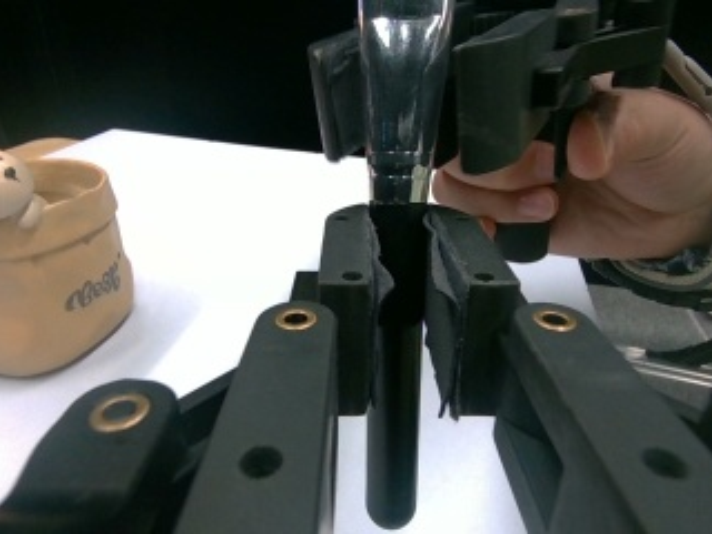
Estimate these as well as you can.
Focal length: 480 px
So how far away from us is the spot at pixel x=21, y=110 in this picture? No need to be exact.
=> 1207 millimeters.
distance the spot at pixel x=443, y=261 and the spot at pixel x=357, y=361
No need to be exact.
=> 25 millimeters.
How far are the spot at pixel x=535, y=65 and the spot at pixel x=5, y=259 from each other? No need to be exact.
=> 208 millimeters.
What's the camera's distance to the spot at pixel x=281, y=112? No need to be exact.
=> 893 millimeters.
